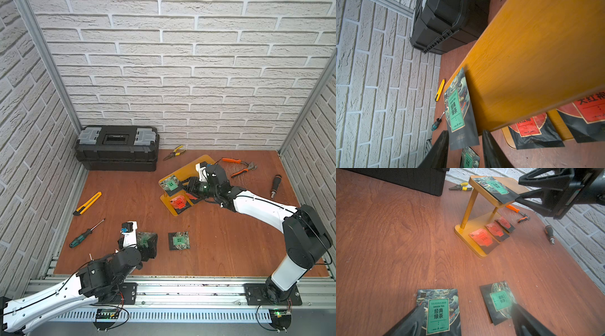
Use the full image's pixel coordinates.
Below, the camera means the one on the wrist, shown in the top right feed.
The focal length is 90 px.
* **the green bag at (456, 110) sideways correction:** left: 1.3 cm
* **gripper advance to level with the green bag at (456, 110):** 3.6 cm
